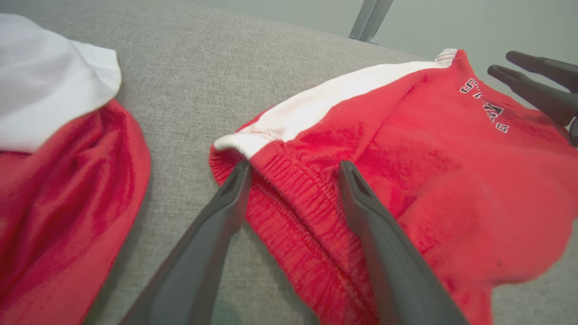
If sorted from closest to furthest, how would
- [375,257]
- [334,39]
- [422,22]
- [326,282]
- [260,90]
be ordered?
1. [375,257]
2. [326,282]
3. [260,90]
4. [334,39]
5. [422,22]

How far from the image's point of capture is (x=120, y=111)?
11.0cm

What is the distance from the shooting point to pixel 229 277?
3.51 inches

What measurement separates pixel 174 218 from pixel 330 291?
0.073 meters

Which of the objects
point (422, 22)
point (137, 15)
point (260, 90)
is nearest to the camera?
point (260, 90)

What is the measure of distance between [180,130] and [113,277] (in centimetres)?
7.4

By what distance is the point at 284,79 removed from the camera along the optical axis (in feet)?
0.561

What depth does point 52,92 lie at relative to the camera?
0.296 ft

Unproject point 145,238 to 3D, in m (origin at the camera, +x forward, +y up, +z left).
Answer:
(0.090, -0.035, 0.059)

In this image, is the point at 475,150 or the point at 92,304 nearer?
the point at 92,304

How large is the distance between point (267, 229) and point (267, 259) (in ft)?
0.042

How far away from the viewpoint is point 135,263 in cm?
8.5

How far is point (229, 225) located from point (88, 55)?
0.461 ft

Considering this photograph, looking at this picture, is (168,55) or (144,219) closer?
(144,219)

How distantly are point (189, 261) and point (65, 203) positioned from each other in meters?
0.058

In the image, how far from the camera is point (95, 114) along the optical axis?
0.101 meters

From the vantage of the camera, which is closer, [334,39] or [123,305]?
[123,305]

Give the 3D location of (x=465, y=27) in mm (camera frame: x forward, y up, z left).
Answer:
(555, 336, -464)

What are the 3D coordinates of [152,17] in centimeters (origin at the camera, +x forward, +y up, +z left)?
(19.4, 12.5, 12.2)

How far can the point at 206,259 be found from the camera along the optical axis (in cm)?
6.4

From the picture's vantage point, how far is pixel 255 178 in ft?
0.347

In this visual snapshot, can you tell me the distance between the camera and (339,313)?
0.084 m

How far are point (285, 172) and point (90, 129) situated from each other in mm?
91
